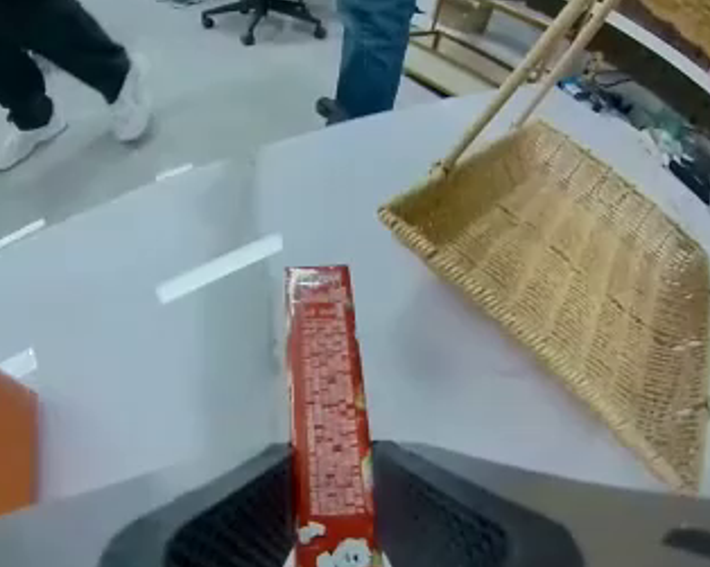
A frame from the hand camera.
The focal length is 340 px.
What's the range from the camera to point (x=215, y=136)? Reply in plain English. Point (x=215, y=136) sits 972 millimeters from the camera.
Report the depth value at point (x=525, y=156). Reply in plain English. The distance from the camera to point (x=525, y=156) is 280 millimeters.
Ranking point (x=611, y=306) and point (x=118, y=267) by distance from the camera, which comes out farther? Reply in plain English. Between point (x=118, y=267) and point (x=611, y=306), the one that lies farther from the camera is point (x=611, y=306).
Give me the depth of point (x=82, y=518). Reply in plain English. The distance between the lens and point (x=82, y=518) is 112 millimeters.
